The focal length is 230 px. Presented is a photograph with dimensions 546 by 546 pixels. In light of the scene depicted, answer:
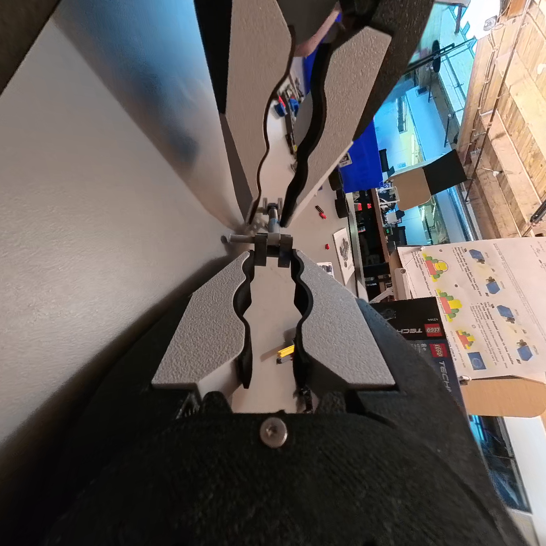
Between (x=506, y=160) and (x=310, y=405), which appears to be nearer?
(x=310, y=405)

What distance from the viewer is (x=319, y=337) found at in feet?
0.25

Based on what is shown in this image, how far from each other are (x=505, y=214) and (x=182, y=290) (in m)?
7.18

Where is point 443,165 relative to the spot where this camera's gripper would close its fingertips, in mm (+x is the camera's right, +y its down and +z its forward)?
(1320, -821, 1621)

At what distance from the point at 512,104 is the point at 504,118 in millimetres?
414

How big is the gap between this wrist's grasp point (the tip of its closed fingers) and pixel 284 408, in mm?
121

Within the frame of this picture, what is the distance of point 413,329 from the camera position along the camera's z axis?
0.37 metres

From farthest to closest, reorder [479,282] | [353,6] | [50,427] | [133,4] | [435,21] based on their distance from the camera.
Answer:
[435,21]
[479,282]
[133,4]
[353,6]
[50,427]

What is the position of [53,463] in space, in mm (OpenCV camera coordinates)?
(-61, 53, 63)

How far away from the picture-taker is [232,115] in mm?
105

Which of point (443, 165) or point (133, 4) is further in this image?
point (443, 165)

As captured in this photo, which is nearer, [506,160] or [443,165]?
[443,165]

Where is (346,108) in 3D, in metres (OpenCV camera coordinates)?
(0.036, -0.080, 0.111)

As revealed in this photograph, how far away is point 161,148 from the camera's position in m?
0.12

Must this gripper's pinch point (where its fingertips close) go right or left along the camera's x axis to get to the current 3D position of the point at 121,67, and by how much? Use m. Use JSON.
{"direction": "left", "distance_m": 0.068}

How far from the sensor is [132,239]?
0.307 ft

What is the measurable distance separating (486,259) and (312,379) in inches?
25.48

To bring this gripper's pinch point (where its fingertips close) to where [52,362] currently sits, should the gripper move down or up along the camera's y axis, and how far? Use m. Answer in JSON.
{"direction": "down", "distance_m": 0.041}

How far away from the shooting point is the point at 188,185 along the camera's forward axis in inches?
4.99

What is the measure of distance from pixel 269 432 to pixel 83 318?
0.07m

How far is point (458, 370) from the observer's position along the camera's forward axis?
432mm

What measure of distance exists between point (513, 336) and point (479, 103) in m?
7.10

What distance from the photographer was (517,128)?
14.525ft

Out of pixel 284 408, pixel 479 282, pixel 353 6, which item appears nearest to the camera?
pixel 353 6

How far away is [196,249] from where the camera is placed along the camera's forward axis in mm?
124

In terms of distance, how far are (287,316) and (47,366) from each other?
163mm

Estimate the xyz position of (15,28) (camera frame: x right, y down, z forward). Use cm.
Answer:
(-8.1, -7.7, 7.2)
